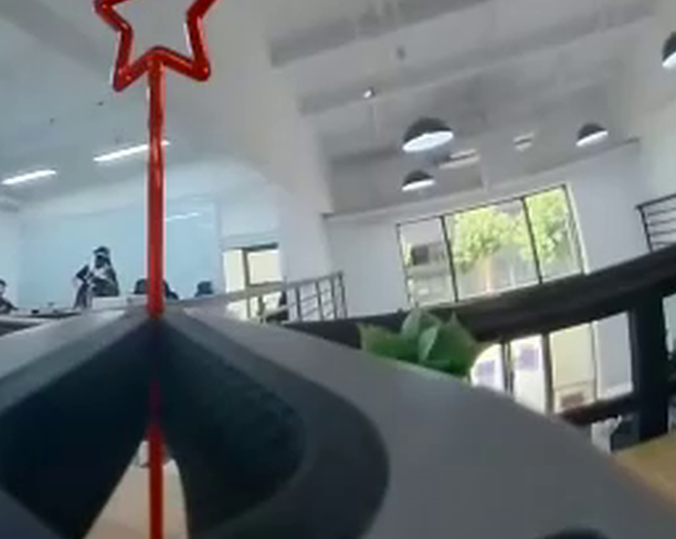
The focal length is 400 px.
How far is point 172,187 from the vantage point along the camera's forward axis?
5535 mm

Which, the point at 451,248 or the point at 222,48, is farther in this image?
the point at 451,248

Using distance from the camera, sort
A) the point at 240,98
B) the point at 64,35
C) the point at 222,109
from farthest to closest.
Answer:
the point at 240,98 → the point at 222,109 → the point at 64,35

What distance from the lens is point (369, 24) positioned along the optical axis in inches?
158.42

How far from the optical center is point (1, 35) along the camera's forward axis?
2391 millimetres

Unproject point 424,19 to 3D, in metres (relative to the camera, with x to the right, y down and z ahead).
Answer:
(1.122, -2.505, 3.945)

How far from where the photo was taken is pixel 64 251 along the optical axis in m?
5.229

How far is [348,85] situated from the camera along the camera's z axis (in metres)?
5.314

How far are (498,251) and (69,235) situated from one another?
684.7cm

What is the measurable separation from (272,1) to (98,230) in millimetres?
4190

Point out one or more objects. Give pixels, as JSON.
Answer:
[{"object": "stick", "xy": [156, 243]}]

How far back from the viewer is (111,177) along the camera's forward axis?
17.530 feet

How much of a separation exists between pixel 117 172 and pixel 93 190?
20.67 inches

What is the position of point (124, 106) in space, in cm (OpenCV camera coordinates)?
(-282.6, -215.6, 459.8)

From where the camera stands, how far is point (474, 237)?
23.115 ft

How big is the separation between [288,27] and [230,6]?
97.1cm

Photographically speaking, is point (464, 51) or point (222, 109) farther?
point (464, 51)

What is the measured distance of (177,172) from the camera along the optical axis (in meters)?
5.499
